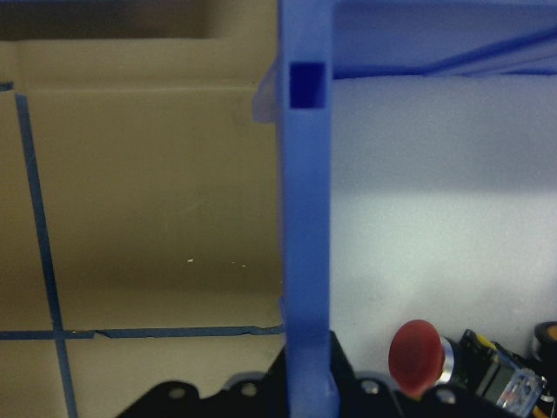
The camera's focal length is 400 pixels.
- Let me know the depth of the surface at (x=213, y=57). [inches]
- 14 inches
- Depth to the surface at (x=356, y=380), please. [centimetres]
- 12 centimetres
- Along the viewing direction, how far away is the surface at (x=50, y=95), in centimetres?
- 35 centimetres
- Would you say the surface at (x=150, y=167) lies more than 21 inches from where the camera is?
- no
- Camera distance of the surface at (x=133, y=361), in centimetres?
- 41 centimetres
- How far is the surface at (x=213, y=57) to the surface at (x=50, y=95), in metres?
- 0.15 metres
